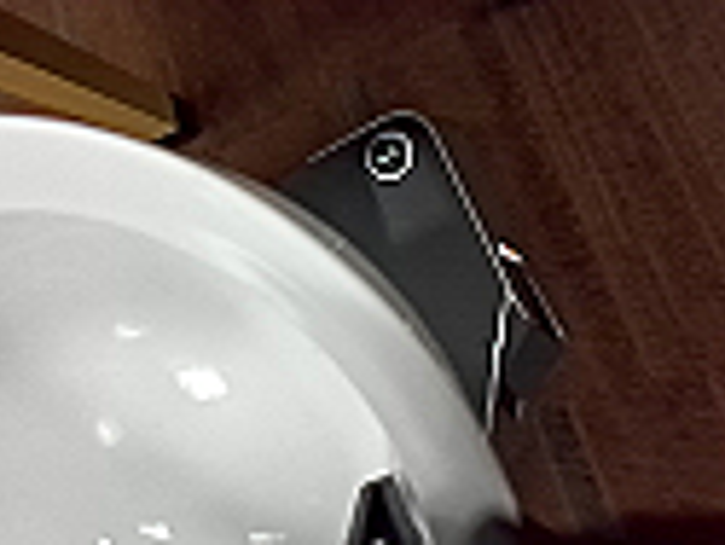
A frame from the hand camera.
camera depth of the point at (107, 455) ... 16.9 cm
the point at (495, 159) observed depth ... 81.2 cm
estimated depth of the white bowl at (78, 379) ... 16.9 cm
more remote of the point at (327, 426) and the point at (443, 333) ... The point at (443, 333)
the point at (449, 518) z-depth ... 13.4 cm
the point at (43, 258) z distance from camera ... 16.7 cm
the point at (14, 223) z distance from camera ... 15.7 cm
